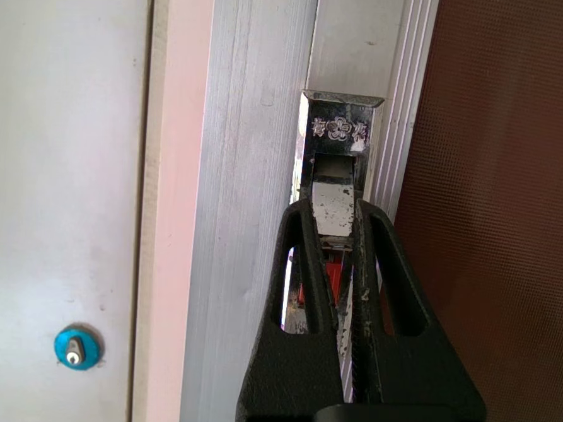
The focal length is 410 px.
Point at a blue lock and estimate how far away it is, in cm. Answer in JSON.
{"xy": [78, 350], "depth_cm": 44.0}
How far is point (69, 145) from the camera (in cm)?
40.7
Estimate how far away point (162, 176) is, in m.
0.396
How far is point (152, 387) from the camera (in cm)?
44.0
